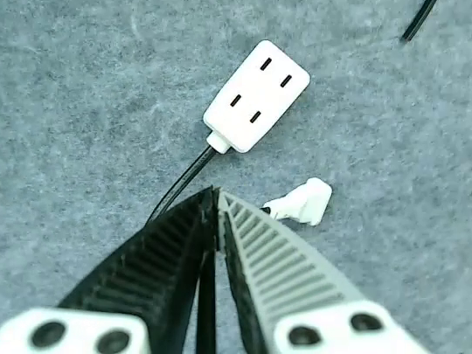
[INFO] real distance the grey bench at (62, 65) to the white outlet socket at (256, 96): 4 inches
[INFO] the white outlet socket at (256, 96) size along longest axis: 2 inches
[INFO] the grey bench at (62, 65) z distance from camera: 8 inches
